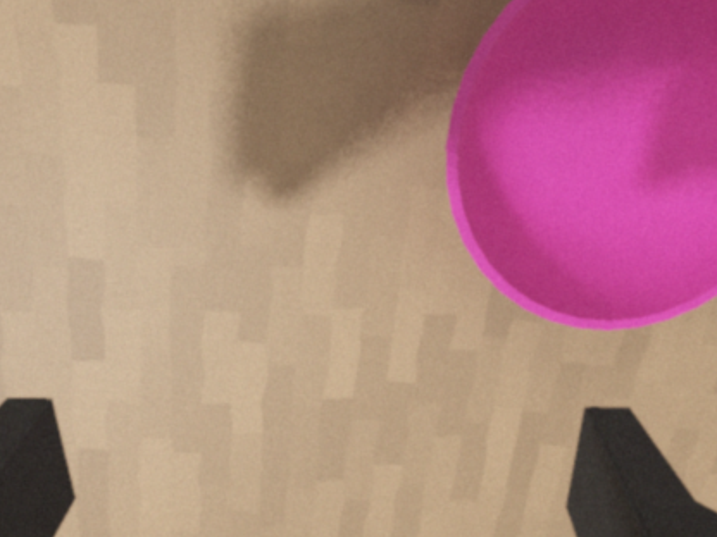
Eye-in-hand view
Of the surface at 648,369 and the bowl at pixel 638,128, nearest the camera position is the bowl at pixel 638,128.
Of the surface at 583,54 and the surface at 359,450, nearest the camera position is the surface at 583,54.
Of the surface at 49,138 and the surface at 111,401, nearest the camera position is the surface at 49,138.
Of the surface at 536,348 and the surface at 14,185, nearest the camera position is the surface at 14,185.
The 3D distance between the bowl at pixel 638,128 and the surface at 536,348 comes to 78 mm.
